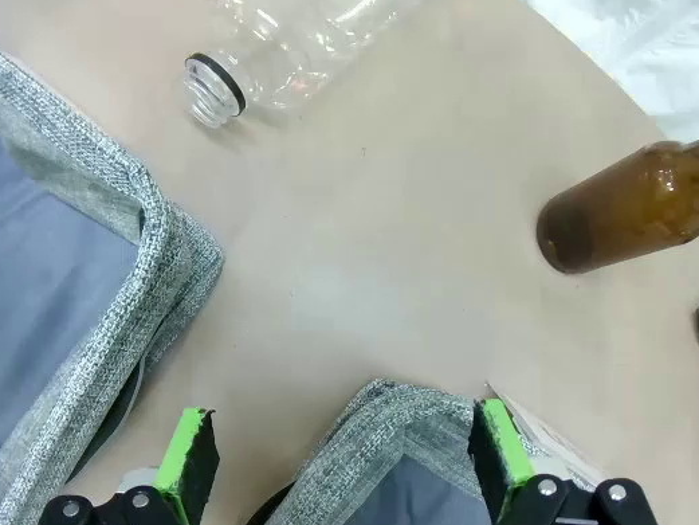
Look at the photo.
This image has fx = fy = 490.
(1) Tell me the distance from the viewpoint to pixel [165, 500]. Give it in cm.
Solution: ~9.1 centimetres
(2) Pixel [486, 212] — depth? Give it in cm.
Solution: ~29.8 centimetres
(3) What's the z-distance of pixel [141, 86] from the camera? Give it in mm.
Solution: ~274 millimetres
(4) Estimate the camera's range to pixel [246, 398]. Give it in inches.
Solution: ~10.0 inches
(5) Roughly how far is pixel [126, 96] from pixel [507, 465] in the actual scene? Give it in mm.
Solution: ~288 millimetres
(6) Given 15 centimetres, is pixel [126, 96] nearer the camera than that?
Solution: no
